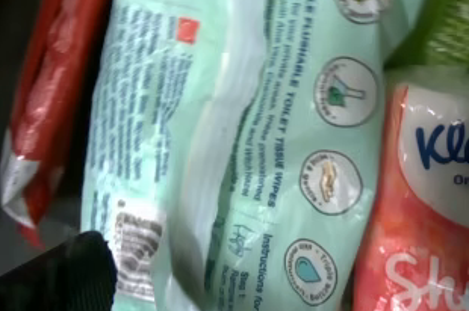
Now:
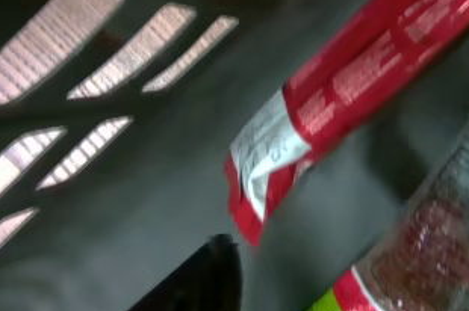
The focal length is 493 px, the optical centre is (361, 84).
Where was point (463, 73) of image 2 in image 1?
hidden
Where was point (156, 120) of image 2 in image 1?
out of view
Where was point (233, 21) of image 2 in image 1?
out of view
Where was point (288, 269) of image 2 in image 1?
hidden
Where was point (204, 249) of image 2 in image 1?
on the gripper
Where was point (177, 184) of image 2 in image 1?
out of view
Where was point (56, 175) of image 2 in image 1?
out of view
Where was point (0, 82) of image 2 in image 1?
out of view
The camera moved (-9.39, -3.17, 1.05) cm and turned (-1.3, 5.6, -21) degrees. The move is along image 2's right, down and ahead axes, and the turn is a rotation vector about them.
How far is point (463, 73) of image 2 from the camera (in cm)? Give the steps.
In image 1: hidden, so can't triangulate
Estimated depth: about 12.8 cm
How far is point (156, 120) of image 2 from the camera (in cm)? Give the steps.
In image 1: out of view, so can't triangulate
Estimated depth: about 13.0 cm
